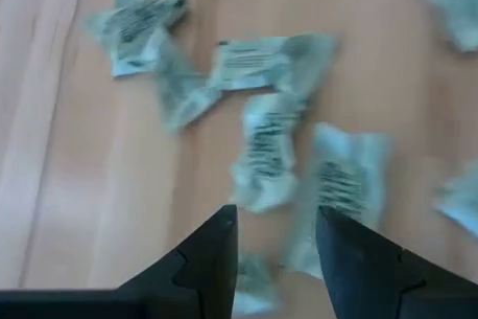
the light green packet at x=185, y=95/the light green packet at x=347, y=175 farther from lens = light green packet at x=185, y=95
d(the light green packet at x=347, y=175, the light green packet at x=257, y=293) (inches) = 2.3
